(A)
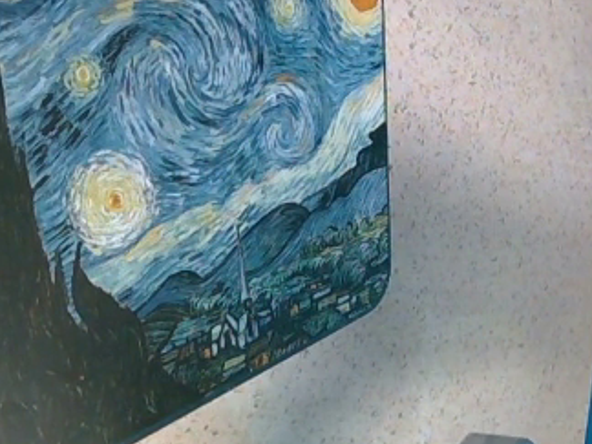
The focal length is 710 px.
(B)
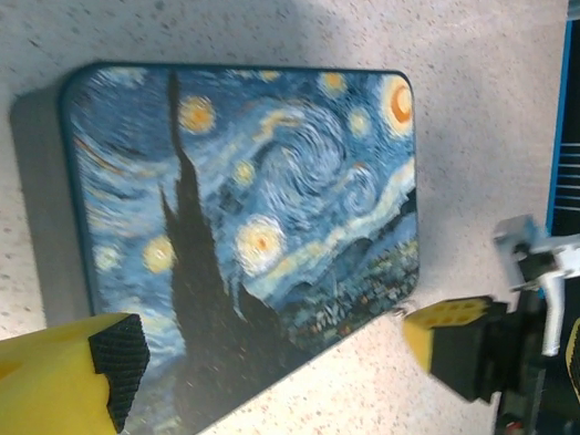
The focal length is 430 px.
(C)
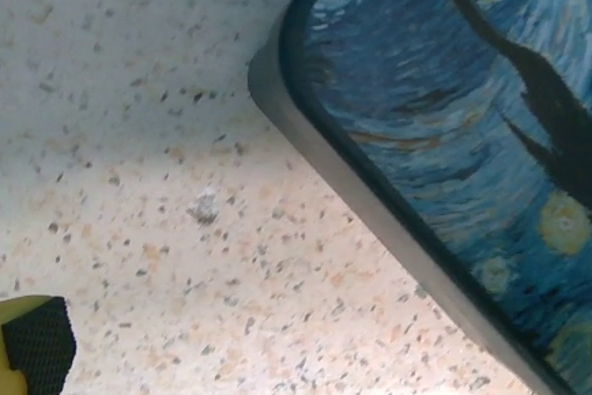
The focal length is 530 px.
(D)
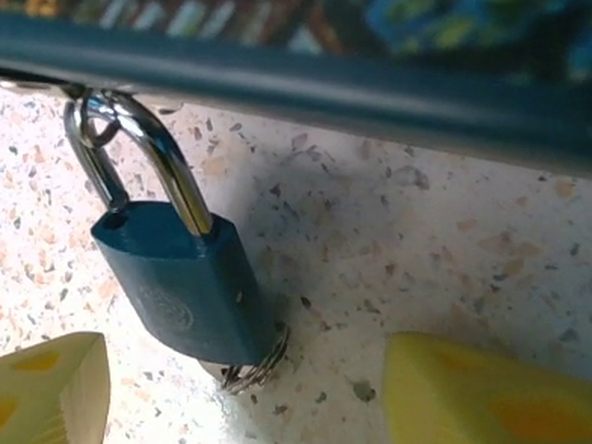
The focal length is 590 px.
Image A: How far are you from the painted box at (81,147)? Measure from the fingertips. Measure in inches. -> About 3.3 inches straight-line.
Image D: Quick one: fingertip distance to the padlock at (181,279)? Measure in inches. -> Something like 0.7 inches.
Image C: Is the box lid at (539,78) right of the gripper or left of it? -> Hmm, right.
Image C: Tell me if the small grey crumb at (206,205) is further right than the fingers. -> Nope
